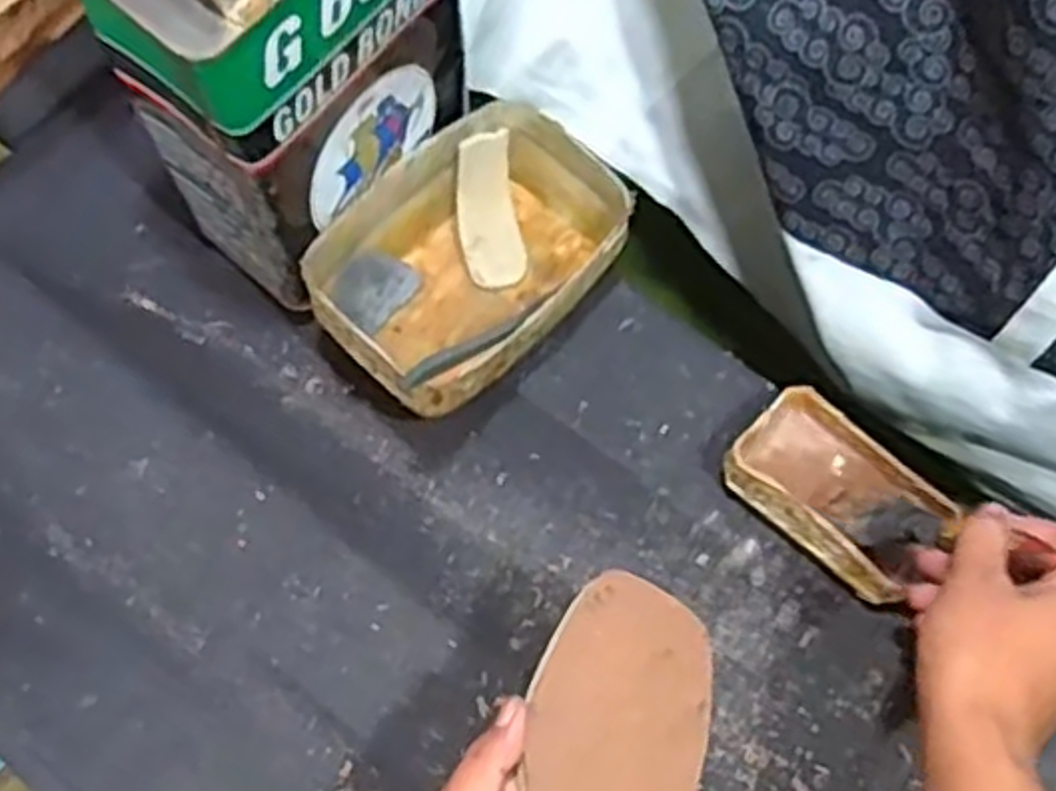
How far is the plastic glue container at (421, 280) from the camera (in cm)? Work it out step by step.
Opposite edges: (355, 363), (578, 141)
Physical span: about 18.8 cm
Span in the image = sqrt((578 - 355)^2 + (363 - 141)^2) = 315 px
Focal length: about 1120 px
Depth = focal length * physical span / span in the image = 1120 * 18.8 / 315 = 66.8 cm
